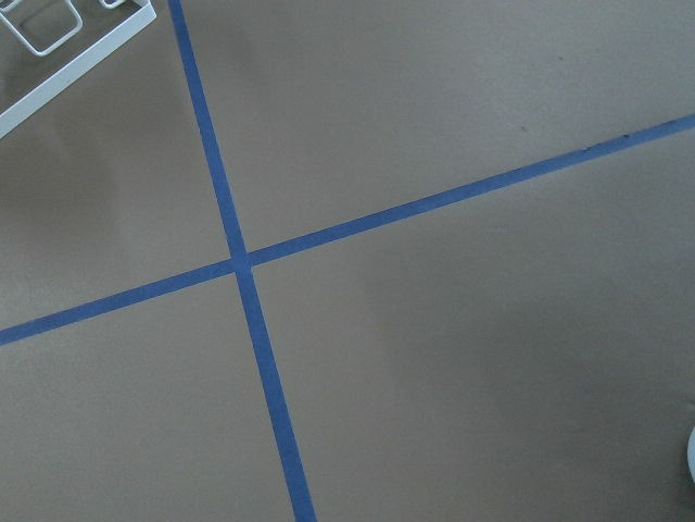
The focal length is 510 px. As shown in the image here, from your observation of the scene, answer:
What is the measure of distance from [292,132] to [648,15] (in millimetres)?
283

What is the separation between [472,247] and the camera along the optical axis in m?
0.308

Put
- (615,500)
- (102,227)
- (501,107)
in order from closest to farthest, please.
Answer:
(615,500)
(102,227)
(501,107)

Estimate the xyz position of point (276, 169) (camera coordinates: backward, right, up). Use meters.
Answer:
(-0.340, -0.048, 0.064)

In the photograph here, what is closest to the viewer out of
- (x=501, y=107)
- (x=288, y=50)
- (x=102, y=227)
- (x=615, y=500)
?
(x=615, y=500)

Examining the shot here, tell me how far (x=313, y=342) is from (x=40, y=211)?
208 mm

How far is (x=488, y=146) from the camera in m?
0.337

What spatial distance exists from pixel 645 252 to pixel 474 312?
0.110 meters

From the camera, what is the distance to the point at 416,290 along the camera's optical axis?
29.8 centimetres

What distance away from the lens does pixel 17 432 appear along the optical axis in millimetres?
278

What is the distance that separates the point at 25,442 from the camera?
0.276 metres

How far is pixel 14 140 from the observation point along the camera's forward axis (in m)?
0.363

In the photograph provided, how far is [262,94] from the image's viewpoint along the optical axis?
368mm

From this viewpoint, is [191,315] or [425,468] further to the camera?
[191,315]

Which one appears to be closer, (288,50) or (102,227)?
(102,227)

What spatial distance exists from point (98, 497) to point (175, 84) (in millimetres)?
280

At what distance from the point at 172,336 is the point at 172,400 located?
37 millimetres

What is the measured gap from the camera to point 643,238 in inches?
11.93

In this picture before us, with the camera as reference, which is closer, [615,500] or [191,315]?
[615,500]

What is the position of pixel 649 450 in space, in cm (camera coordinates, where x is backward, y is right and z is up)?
(-25.5, 15.3, -9.5)

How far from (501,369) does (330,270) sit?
113mm

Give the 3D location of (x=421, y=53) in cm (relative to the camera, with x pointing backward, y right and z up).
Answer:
(-37.5, 5.5, 15.6)

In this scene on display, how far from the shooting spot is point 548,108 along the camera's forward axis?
0.347 meters
